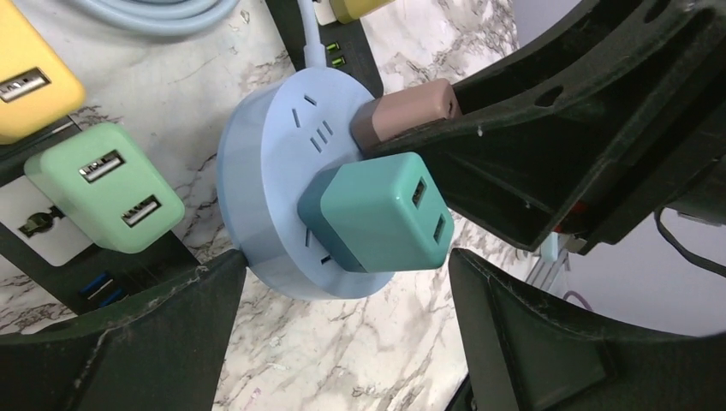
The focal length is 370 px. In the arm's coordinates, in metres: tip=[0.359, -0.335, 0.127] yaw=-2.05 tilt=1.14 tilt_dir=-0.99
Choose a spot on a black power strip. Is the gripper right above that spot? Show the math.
Black power strip: pixel (343, 38)
Spot straight below the gripper: (348, 256)
Gap right in the image ≈ 0.065 m
Gap up in the image ≈ 0.141 m
Image right, in the arm's axes = (cos(yaw), sin(yaw)) = (cos(-2.05), sin(-2.05)) = (-0.461, -0.887)
Image up, in the arm's axes = (-sin(yaw), cos(yaw)) = (0.887, -0.461)
Move = gap right · image right + gap up · image up = 0.065 · (-0.461, -0.887) + 0.141 · (0.887, -0.461) = (0.095, -0.123) m
New position = tip + move = (0.359, -0.335) + (0.095, -0.123) = (0.454, -0.458) m
Distance to move = √(0.095² + (-0.123)²) = 0.155 m
Lined up (within 0.02 m)? 0.155 ≥ 0.02, so no
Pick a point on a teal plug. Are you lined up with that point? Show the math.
Teal plug: pixel (374, 213)
Spot straight below the gripper: (348, 256)
Gap right in the image ≈ -0.013 m, after correcting for the viewing angle (in raw pixels, the point is right of the landing spot)
Gap up in the image ≈ 0.016 m
Image right, in the arm's axes = (cos(yaw), sin(yaw)) = (cos(-2.05), sin(-2.05)) = (-0.461, -0.887)
Image up, in the arm's axes = (-sin(yaw), cos(yaw)) = (0.887, -0.461)
Move = gap right · image right + gap up · image up = -0.013 · (-0.461, -0.887) + 0.016 · (0.887, -0.461) = (0.020, 0.004) m
New position = tip + move = (0.359, -0.335) + (0.020, 0.004) = (0.379, -0.331) m
Distance to move = √(0.020² + 0.004²) = 0.02040 m
Lined up (within 0.02 m)? 0.02040 ≥ 0.02, so no
